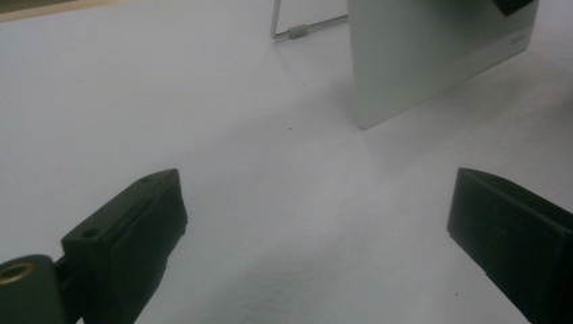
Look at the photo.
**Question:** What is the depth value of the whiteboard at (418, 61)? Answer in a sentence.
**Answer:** The depth of the whiteboard at (418, 61) is 20.2 centimetres.

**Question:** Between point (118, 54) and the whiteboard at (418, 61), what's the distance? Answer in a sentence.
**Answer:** A straight line from point (118, 54) to the whiteboard at (418, 61) would be 25.4 centimetres long.

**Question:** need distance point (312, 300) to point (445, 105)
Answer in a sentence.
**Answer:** The segment joining point (312, 300) and point (445, 105) has a length of 17.4 centimetres.

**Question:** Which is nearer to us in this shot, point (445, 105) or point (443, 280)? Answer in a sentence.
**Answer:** Measured from the camera, the closer of point (445, 105) and point (443, 280) is point (443, 280).

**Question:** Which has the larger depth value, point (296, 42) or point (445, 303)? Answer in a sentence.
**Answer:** In terms of distance to the camera, between point (296, 42) and point (445, 303) the larger belongs to point (296, 42).

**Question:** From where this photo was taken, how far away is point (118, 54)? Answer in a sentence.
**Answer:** From the lens, point (118, 54) is about 26.5 centimetres away.

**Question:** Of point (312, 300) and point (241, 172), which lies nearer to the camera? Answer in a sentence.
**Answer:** Comparing how far point (312, 300) and point (241, 172) are from the camera, the nearer is point (312, 300).

